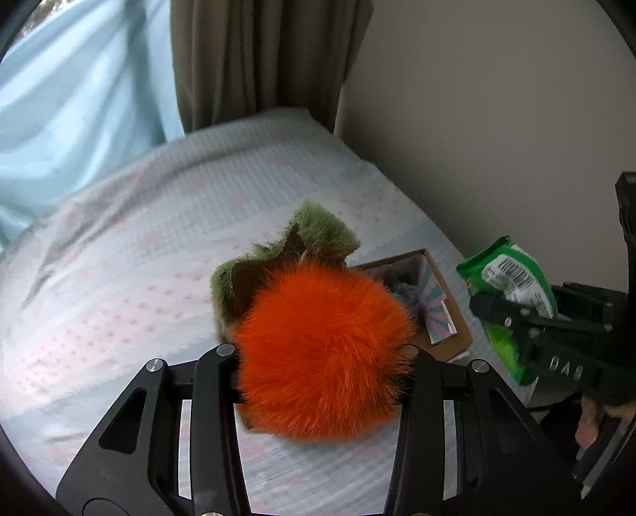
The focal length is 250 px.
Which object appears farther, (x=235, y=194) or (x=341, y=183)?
(x=341, y=183)

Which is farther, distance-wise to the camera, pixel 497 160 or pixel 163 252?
pixel 497 160

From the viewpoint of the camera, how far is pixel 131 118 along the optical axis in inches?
21.70

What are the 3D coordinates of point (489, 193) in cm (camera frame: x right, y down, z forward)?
(41.1, -12.7, 48.1)

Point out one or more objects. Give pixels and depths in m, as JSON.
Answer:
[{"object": "pale blue-and-white sheet", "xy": [139, 254], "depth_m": 0.374}]

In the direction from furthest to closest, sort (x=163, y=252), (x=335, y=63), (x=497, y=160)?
(x=335, y=63) → (x=497, y=160) → (x=163, y=252)

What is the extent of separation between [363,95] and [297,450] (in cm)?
89.8

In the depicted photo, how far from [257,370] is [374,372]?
0.03 meters

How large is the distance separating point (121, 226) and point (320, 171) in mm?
467

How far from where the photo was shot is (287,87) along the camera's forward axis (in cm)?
68.6

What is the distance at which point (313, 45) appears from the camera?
0.58 m

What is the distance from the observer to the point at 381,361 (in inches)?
2.50

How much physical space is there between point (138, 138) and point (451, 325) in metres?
1.01

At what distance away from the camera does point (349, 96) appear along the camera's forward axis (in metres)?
0.73

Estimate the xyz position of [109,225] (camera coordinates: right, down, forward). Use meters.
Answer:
(-0.459, -0.045, 0.388)

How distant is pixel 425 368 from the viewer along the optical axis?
2.65 inches

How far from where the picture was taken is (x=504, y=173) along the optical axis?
42.4cm

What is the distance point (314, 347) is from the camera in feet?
0.21
